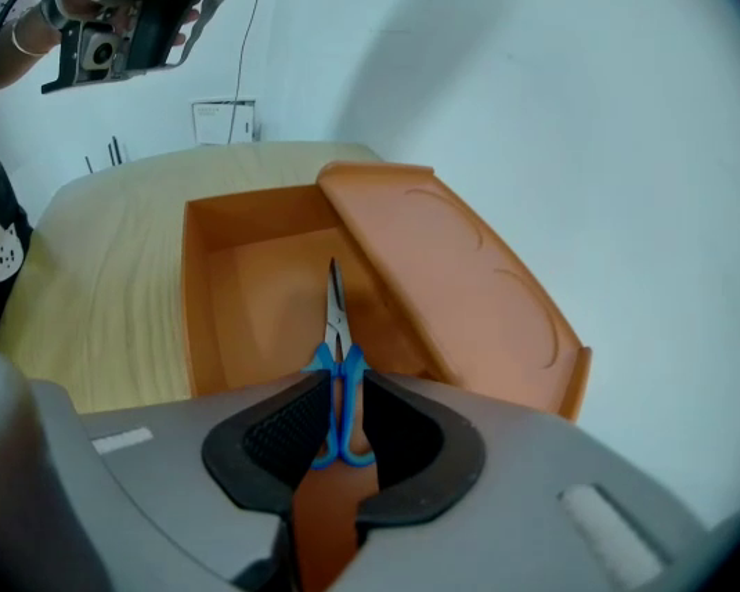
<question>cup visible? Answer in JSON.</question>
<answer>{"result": false}</answer>
<question>Distance of pixel column 483, row 375 from camera < 30 cm? Answer in JSON.</question>
<answer>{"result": true}</answer>
<question>Give a pixel on the orange container, and its distance along the optical axis in centimetres. Answer in JSON.</question>
<answer>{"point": [234, 293], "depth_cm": 14}</answer>
<question>How far does the scissors lie from the point of view of this shot? In centimetres, please. A rough figure will do. Answer in JSON.</question>
<answer>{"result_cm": 15}</answer>
